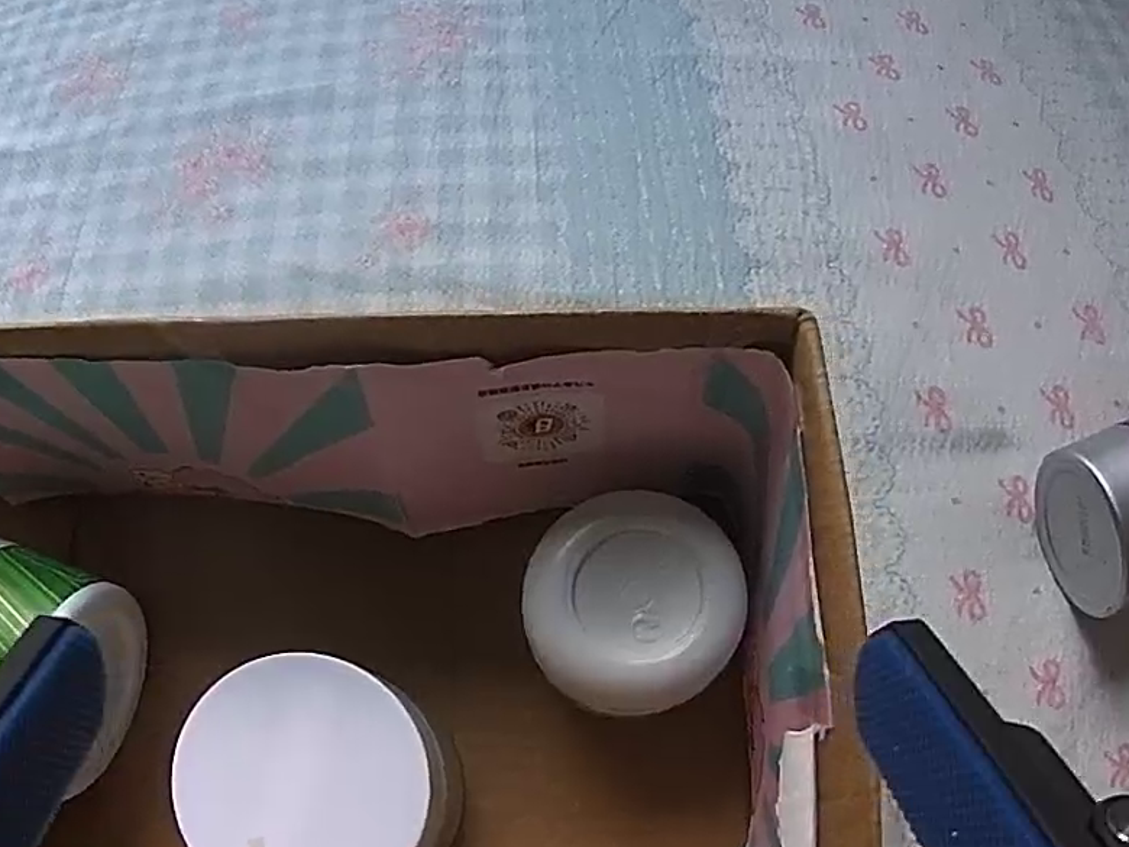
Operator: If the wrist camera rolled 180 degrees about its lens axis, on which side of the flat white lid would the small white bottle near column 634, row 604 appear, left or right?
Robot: Left
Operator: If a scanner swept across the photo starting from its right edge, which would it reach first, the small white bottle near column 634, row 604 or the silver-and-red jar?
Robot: The silver-and-red jar
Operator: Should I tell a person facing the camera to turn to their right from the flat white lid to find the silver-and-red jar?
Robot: No
